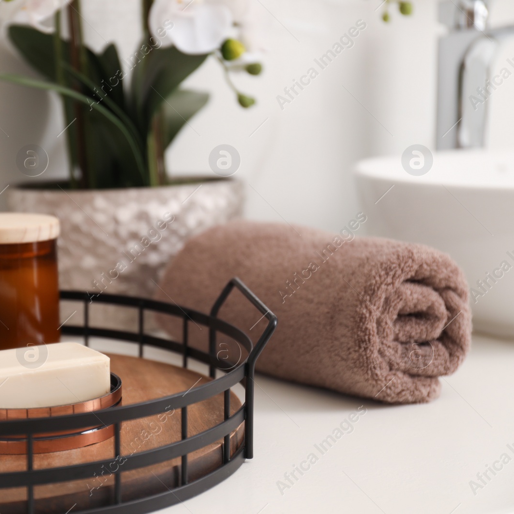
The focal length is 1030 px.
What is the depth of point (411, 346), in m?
0.675
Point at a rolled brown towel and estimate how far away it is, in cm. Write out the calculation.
Pixel: (332, 304)
Opposite edges: (170, 263), (468, 341)
Size in pixels = sqrt((468 - 170)^2 + (341 - 263)^2) = 308 px
Physical size: about 20.6 cm
Depth = focal length * physical size / size in pixels = 1030 * 20.6 / 308 = 68.9 cm
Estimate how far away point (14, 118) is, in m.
0.884
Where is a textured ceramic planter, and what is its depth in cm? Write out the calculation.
Pixel: (128, 230)
Opposite edges: (10, 209), (239, 213)
Size in pixels = sqrt((239 - 10)^2 + (213 - 209)^2) = 229 px
Physical size: about 18.6 cm
Depth = focal length * physical size / size in pixels = 1030 * 18.6 / 229 = 83.7 cm
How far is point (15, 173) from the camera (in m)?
0.898
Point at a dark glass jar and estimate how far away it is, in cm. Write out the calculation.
Pixel: (3, 281)
Opposite edges: (0, 348), (6, 213)
Size in pixels = sqrt((6 - 0)^2 + (348 - 213)^2) = 135 px
Physical size: about 8.8 cm
Depth = focal length * physical size / size in pixels = 1030 * 8.8 / 135 = 67.1 cm
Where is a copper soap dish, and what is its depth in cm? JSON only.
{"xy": [20, 441], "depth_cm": 55.9}
